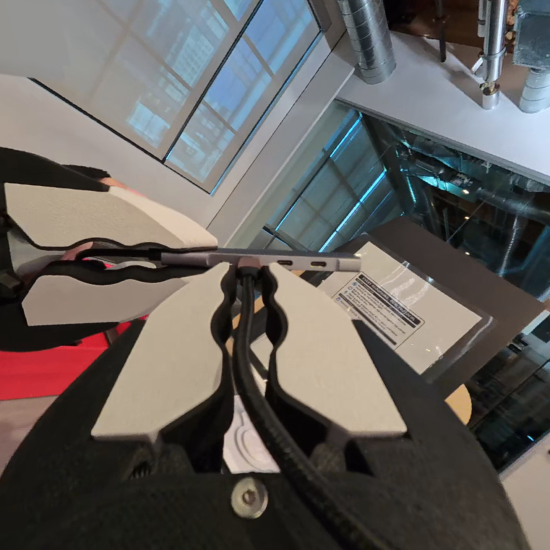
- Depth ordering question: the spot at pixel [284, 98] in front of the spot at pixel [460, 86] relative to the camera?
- no
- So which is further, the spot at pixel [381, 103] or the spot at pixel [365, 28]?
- The spot at pixel [381, 103] is farther.
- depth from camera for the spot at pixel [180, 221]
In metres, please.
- The spot at pixel [180, 221] sits about 0.15 m away.
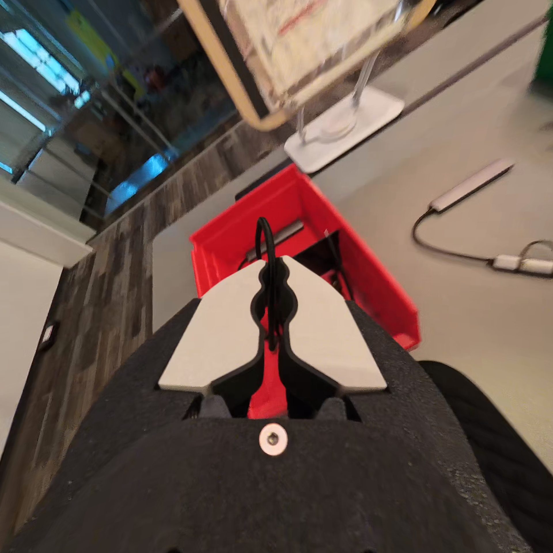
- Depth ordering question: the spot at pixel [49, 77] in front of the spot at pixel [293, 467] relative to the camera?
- no
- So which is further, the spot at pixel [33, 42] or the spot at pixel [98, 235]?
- The spot at pixel [33, 42] is farther.
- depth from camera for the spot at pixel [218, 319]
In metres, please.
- The spot at pixel [218, 319] sits about 0.08 m away.
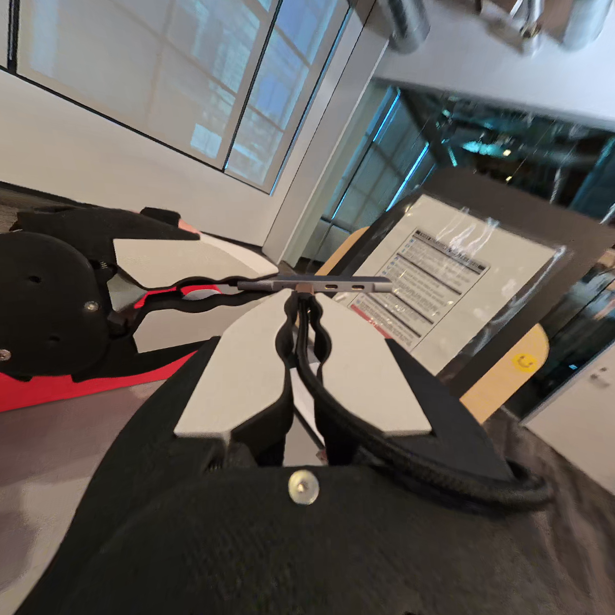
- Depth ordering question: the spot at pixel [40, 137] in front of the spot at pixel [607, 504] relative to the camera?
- yes
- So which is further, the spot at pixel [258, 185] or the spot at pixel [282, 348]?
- The spot at pixel [258, 185] is farther.
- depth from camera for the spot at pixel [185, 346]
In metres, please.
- The spot at pixel [185, 346] sits about 0.16 m away.
